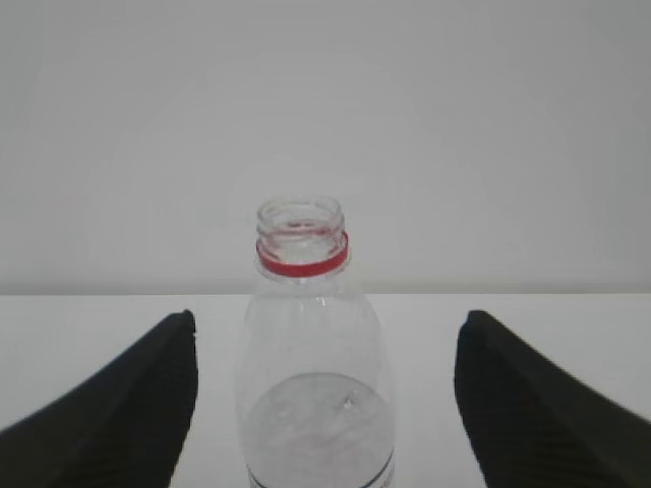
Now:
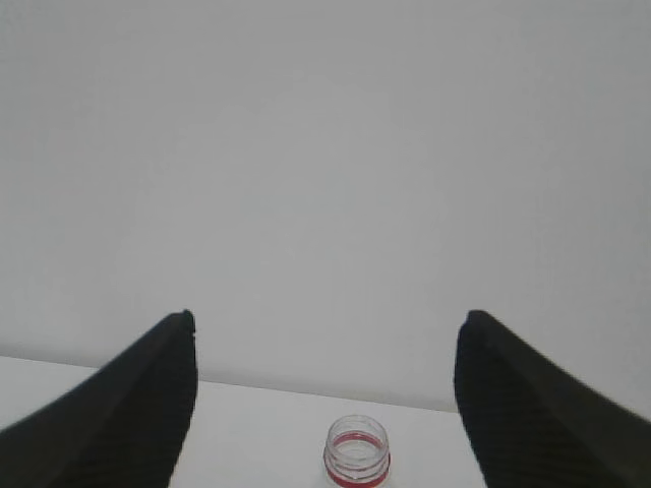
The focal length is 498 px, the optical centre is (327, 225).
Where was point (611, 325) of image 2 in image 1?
[592, 173]
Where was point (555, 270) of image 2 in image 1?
[529, 114]
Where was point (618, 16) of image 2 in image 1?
out of view
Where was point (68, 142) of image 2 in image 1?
out of view
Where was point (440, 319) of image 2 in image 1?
[406, 191]
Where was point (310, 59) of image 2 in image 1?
out of view
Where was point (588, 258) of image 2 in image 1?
[564, 94]
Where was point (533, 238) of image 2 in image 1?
[502, 77]
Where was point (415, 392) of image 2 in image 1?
[385, 281]
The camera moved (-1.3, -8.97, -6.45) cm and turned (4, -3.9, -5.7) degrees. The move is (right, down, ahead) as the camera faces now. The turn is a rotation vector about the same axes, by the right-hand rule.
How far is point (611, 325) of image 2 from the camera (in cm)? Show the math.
In image 1: (592, 173)
Lens distortion: small
With the camera's turn undone = (592, 173) rotated by (-4, 3.9, 5.7) degrees = (639, 236)
Disparity in y = 236 - 325 = -89 px
Pixels from centre = 236 - 225 = 11 px
Depth = (focal length * move down - pixels from centre * move ahead) / disparity = (498 * (-8.97) - 11 * (-6.45)) / (-89) = (-4467.06 - (-70.95)) / (-89) = -4396.11 / (-89) = 49.4 cm
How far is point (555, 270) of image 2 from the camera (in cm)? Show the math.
In image 1: (529, 114)
Lens distortion: small
With the camera's turn undone = (529, 114) rotated by (-4, 3.9, 5.7) degrees = (576, 170)
Disparity in y = 170 - 270 = -100 px
Pixels from centre = 170 - 225 = -55 px
Depth = (focal length * move down - pixels from centre * move ahead) / disparity = (498 * (-8.97) - (-55) * (-6.45)) / (-100) = (-4467.06 - 354.75) / (-100) = -4821.81 / (-100) = 48.2 cm
